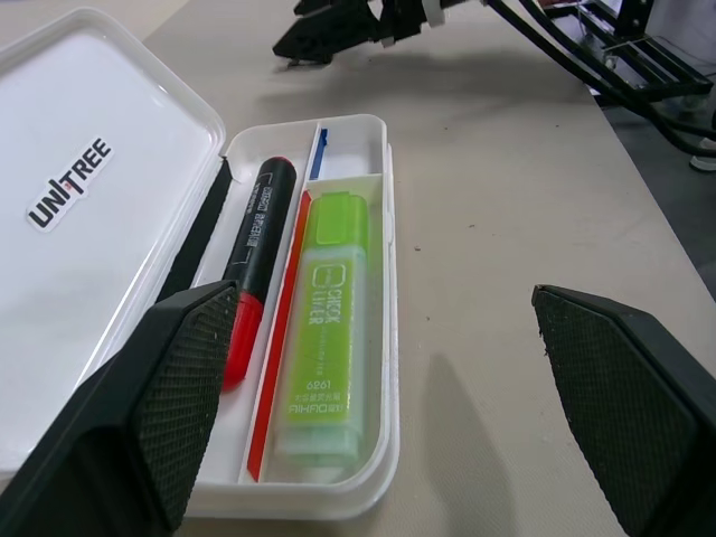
[request] Is the width of the green marker at (321,413) over 1 cm? Answer yes or no.
[reply] yes
[request] The green marker at (321,413) is fixed in place. Closer to the camera or farther from it: which way does the black strip have to go to reach it?
[reply] closer
[request] If the black strip stays put, which way does the green marker at (321,413) go to reach it, right or left?
[reply] left
[request] Relative to the red marker at (252,260), how far left/right, up/down and forward/back is the green marker at (321,413), using the camera's directions?
[reply] 2.9 cm right; 4.2 cm down; 4.5 cm back
[request] Moving the black strip toward the green marker at (321,413): up or down, as seen in the picture?
[reply] down
